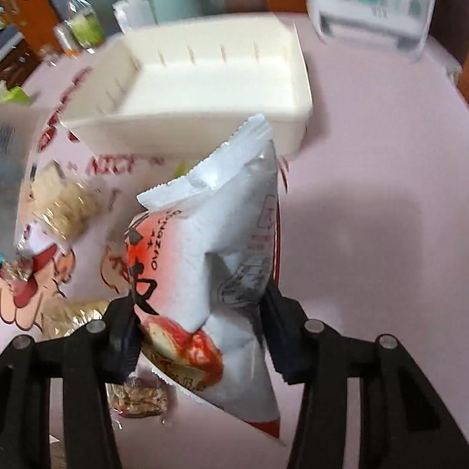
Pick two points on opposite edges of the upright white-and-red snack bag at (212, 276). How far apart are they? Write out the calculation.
True size: about 5.4 cm
Endpoints: (128, 276), (271, 276)
Size in the image = 271 - 128 = 143 px
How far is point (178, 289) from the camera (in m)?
0.081
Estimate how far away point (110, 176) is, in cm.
34.6
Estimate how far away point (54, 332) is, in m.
0.210
